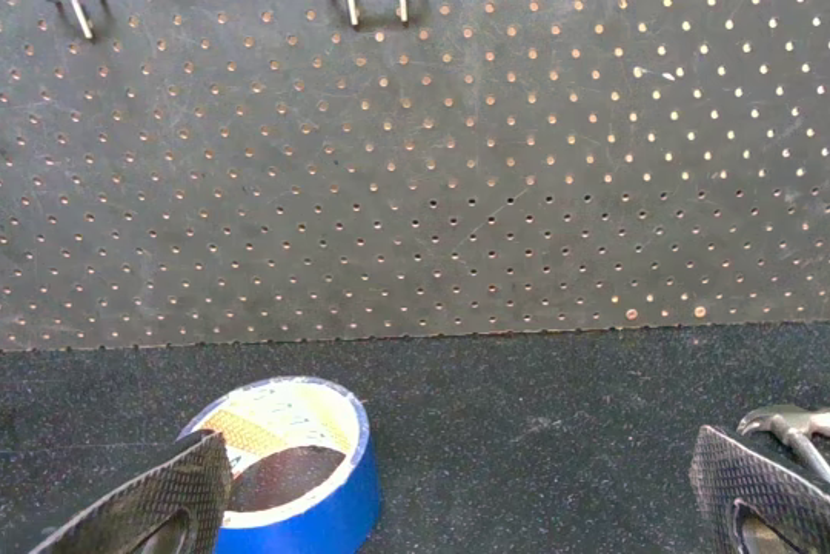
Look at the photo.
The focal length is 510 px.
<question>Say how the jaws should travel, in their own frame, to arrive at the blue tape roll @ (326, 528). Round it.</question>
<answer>Left 6 centimetres / down 12 centimetres / forward 6 centimetres</answer>
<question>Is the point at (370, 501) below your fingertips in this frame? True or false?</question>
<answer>True</answer>
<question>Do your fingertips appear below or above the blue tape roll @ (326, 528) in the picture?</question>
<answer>Above</answer>
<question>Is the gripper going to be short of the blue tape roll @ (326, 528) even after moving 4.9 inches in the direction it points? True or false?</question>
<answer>False</answer>
